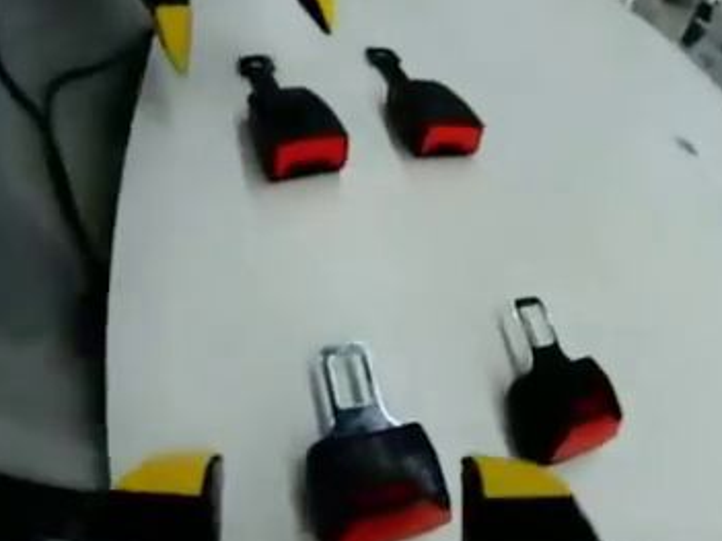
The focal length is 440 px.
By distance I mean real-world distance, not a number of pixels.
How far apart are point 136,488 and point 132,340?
119mm

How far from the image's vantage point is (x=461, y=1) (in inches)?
20.63

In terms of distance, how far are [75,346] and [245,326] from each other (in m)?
0.088

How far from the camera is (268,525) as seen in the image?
0.150 metres

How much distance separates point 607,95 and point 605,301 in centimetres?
33.6

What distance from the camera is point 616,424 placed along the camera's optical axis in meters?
0.175

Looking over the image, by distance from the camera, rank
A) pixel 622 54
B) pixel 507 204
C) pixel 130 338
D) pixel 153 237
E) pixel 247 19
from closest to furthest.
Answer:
1. pixel 130 338
2. pixel 153 237
3. pixel 507 204
4. pixel 247 19
5. pixel 622 54

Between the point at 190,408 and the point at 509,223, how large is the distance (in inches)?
8.48

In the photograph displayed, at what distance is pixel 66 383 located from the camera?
160mm

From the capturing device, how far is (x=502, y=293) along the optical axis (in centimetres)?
23.7

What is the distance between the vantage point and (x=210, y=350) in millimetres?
187

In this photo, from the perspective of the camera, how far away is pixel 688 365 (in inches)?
9.24

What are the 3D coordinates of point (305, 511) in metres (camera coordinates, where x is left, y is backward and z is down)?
(0.021, -0.156, 0.098)

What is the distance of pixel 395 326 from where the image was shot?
0.213m

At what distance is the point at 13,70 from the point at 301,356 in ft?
0.755

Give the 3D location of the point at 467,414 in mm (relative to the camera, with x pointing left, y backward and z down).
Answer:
(-51, -193, 67)

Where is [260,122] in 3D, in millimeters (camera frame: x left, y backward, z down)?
(59, -245, -89)

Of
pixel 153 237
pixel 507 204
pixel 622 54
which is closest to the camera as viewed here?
pixel 153 237

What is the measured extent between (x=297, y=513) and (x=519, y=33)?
0.581 m

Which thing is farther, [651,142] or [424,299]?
[651,142]

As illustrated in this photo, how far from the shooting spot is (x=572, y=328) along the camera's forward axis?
0.764 feet

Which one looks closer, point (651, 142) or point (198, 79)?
point (198, 79)
